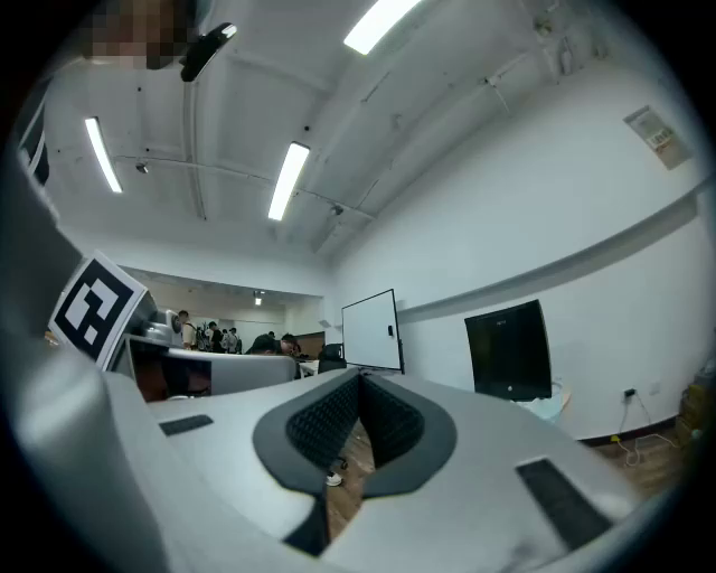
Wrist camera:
The spot at pixel (x=417, y=200): more than 3 metres from the lens or not? Write 1 for yes and 0 for no. Answer: 0
I want to know how far the spot at pixel (x=299, y=169) is from the spot at pixel (x=272, y=316). Answer: Just about 5.39 metres.
Tell me how much more distant the spot at pixel (x=269, y=235) is than the spot at pixel (x=420, y=166). Answer: 1.41 metres.
How far from the spot at pixel (x=417, y=200) is the spot at pixel (x=420, y=166)? Answer: About 0.43 metres apart.
What's the camera's distance to the spot at pixel (x=379, y=282)? Answer: I'd estimate 2.29 metres.
Which is closest to the camera between the spot at pixel (x=272, y=316) and the spot at pixel (x=299, y=169)? Answer: That's the spot at pixel (x=299, y=169).
